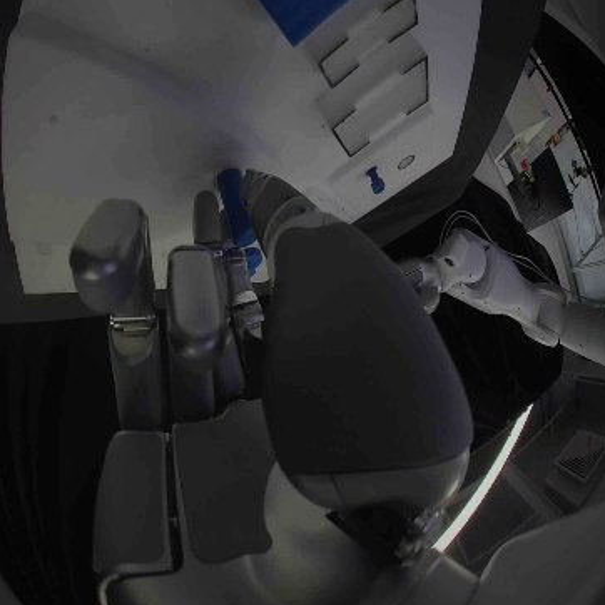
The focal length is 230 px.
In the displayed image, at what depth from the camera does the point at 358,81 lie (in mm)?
94

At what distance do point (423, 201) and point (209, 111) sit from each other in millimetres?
471

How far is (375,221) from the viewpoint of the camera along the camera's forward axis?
406 millimetres

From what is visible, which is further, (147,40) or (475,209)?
(475,209)

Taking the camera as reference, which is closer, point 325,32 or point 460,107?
point 325,32

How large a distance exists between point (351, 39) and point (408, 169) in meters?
0.211

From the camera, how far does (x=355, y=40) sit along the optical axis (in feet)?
0.234

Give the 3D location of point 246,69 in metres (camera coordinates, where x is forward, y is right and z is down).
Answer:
(0.080, -0.025, -0.087)

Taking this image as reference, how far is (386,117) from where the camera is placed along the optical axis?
0.412ft

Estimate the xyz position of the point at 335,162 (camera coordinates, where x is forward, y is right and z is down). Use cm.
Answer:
(18.3, 3.0, -9.8)

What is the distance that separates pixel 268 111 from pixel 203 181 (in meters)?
0.051

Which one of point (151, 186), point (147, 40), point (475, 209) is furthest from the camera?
point (475, 209)

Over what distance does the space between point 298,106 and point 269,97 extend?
0.021 meters

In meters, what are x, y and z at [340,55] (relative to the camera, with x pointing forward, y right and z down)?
(0.077, 0.019, -0.090)

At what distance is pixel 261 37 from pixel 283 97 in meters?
0.037

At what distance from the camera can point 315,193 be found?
0.216 metres

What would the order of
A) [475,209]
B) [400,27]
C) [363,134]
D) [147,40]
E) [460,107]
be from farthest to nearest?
[475,209], [460,107], [363,134], [400,27], [147,40]

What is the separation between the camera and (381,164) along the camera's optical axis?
0.205 m

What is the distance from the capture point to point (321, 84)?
10.5 cm

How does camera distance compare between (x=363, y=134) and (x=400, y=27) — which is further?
(x=363, y=134)

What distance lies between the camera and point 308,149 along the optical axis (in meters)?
0.154

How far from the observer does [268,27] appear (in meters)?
0.064

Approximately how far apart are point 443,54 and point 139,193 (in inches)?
7.87
